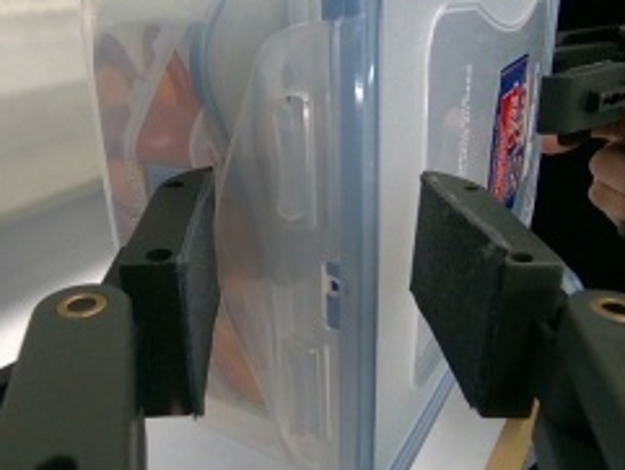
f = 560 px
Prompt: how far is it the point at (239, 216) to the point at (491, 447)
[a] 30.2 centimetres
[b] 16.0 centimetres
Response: [a]

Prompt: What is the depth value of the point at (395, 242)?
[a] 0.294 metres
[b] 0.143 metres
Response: [b]

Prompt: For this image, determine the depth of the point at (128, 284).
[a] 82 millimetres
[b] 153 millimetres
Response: [a]

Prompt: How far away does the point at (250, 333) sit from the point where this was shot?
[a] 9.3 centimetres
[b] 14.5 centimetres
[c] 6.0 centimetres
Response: [b]

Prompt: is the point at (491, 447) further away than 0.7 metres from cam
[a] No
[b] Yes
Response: [a]

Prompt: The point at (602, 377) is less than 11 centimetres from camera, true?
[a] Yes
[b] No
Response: [a]

